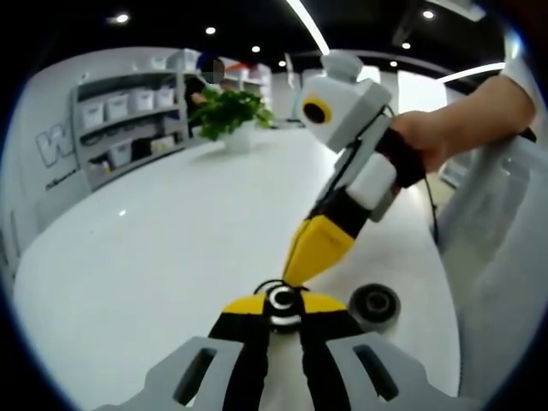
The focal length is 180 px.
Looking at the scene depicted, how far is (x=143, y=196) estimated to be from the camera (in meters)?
0.390

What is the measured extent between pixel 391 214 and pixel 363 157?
7.25 inches

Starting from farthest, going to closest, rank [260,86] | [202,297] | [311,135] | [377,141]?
1. [260,86]
2. [311,135]
3. [202,297]
4. [377,141]

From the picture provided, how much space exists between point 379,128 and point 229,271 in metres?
0.183

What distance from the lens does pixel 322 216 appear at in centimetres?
10.4

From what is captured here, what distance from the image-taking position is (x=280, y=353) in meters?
0.099

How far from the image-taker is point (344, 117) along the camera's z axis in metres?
0.124

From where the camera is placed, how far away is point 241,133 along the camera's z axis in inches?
26.97

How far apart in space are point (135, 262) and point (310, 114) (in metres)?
0.267

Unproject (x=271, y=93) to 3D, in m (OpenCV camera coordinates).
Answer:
(-0.208, -3.086, 4.072)

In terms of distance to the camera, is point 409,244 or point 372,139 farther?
point 409,244

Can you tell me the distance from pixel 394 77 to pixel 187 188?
5482 millimetres

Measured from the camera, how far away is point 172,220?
0.268m

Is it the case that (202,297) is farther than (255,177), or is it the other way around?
(255,177)

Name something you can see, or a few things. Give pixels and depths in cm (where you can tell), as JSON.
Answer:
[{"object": "thin black rubber ring", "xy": [267, 287]}, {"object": "green plant", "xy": [227, 112], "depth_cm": 60.9}, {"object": "small metal wheel", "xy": [282, 300], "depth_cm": 11.8}]

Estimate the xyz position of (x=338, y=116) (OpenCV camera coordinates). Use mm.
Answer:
(48, -76, 126)

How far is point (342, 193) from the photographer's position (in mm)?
105

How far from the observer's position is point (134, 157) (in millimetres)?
1604
